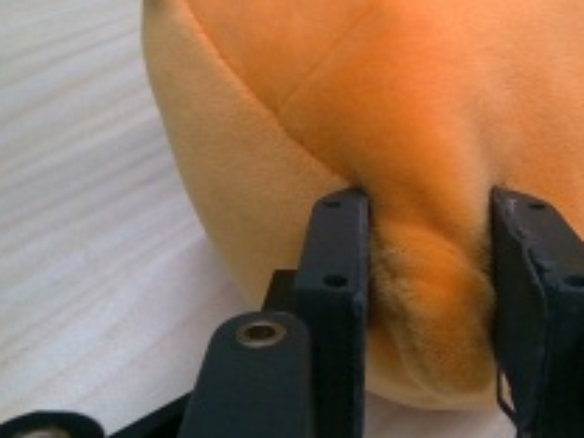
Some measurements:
### i need the depth for the spot at pixel 273,40
In mm, please. Use a full sentence.
From the viewpoint of this photo, the spot at pixel 273,40 is 96 mm away.

### what is distance of the spot at pixel 422,186 to the camera
In mm, please. Use a full sentence.
The estimated depth of the spot at pixel 422,186 from the camera is 89 mm.

### Give me the depth of the spot at pixel 82,65. In mm, please. Use a full sentence.
The spot at pixel 82,65 appears at a camera distance of 232 mm.

### Give me the direct distance from the spot at pixel 324,175 to the spot at pixel 12,186. In mm, please. Use a full sentence.
The straight-line distance between the spot at pixel 324,175 and the spot at pixel 12,186 is 132 mm.

### How far from the camera would you say the spot at pixel 12,186 is? In mm, please. Use a full sentence.
The depth of the spot at pixel 12,186 is 196 mm.

### What's the distance to the spot at pixel 324,175 from the camera position? In mm, please. Use a full sentence.
In this image, the depth of the spot at pixel 324,175 is roughly 98 mm.

### Is the camera more than 40 mm away from the spot at pixel 226,360? Yes or no?
Yes

### Depth to the spot at pixel 327,394, please. In mm, please. Use a full sentence.
From the viewpoint of this photo, the spot at pixel 327,394 is 76 mm away.

